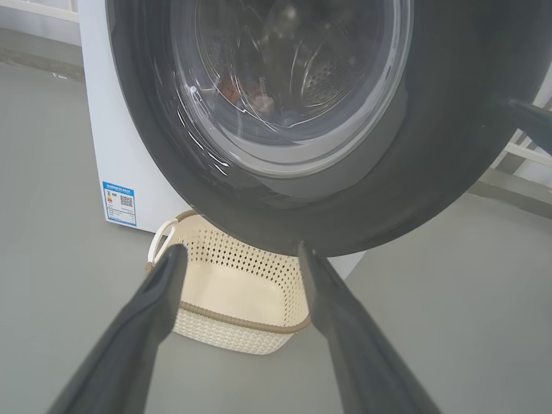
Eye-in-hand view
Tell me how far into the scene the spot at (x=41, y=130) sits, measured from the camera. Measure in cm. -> 74.1 cm.
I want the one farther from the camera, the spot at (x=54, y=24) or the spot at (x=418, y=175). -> The spot at (x=54, y=24).
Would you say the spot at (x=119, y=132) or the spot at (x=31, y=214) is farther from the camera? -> The spot at (x=31, y=214).
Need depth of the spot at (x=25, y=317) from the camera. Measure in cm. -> 41.6 cm.
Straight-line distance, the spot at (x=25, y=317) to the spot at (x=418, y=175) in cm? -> 59.6 cm.
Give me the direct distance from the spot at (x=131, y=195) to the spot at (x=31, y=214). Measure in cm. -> 24.8 cm.
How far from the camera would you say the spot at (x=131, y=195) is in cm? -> 53.2 cm.
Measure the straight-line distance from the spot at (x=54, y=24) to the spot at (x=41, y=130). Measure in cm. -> 51.6 cm.
